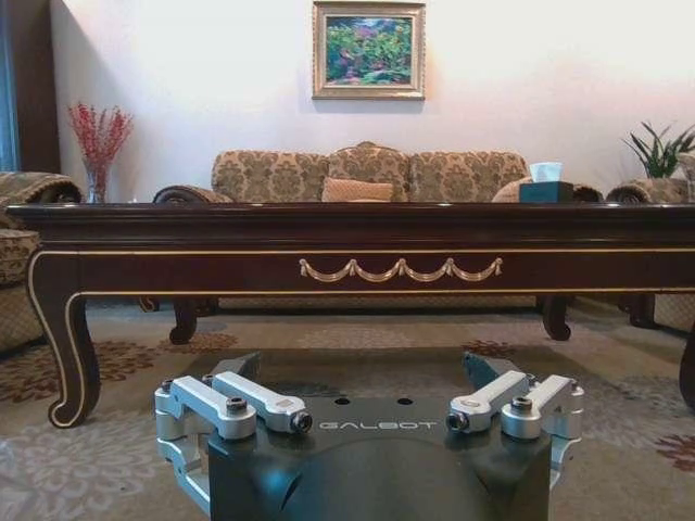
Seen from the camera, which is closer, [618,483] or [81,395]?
[618,483]

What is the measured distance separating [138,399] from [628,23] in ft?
12.441

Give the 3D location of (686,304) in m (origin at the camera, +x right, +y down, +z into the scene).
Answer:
(1.360, 0.164, 1.661)

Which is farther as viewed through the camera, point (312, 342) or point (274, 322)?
point (274, 322)

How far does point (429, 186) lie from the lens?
273.1 cm

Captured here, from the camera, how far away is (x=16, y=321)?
4.800 feet

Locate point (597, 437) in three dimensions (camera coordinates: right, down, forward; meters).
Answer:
(0.556, 0.381, 0.915)

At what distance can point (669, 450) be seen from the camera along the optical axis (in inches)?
33.97

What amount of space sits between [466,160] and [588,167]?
3.367 feet

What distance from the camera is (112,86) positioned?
2970 millimetres

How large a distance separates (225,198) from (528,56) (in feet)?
7.656

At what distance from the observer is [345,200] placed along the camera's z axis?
8.550 feet

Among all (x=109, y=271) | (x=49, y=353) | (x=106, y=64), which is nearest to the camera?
(x=109, y=271)

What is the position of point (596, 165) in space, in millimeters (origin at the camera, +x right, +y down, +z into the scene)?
(1850, -709, 3065)

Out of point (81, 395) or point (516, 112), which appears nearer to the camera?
point (81, 395)

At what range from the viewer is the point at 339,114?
3014 mm

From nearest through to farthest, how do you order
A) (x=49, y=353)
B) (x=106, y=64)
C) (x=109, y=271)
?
(x=109, y=271) < (x=49, y=353) < (x=106, y=64)

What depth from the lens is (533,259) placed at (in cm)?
96.1

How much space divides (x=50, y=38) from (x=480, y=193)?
3.090 meters

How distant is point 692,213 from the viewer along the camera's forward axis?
92.9 centimetres

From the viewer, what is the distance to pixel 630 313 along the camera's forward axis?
77.35 inches

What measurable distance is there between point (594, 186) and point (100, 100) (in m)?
3.566

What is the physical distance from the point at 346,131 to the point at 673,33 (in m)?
2.426
